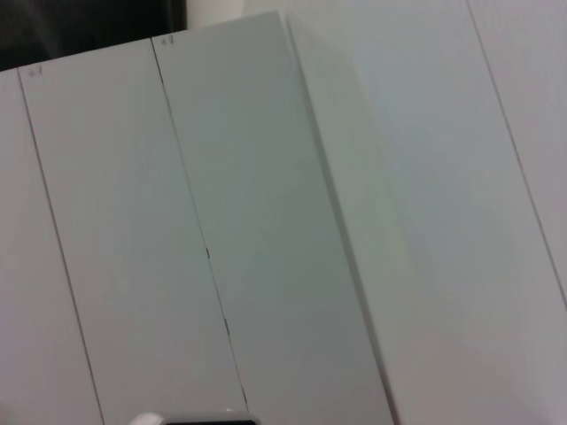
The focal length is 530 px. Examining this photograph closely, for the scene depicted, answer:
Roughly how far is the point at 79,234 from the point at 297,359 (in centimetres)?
68.8

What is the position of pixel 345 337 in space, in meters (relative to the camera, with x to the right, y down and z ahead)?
(0.160, 0.352, 1.524)

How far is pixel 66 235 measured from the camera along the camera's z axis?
4.769 ft

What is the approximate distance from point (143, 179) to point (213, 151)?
20.4 cm

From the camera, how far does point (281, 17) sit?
1492mm

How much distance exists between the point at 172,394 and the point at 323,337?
441 millimetres

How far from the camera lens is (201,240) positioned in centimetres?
148.9

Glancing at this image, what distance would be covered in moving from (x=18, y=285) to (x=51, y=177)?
0.982ft

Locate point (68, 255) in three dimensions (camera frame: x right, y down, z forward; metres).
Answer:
(-0.593, 0.111, 1.452)

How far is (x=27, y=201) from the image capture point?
1.45 metres

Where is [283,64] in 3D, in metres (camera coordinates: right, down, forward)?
(-0.015, -0.422, 1.513)

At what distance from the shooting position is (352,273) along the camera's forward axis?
60.02 inches

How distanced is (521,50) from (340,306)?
103.4cm

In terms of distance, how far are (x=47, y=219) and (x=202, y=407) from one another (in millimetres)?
660

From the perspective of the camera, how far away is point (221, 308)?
148.8 centimetres

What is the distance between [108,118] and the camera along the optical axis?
4.853 ft

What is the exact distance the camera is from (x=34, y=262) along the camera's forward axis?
4.730ft

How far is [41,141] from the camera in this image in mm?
1460
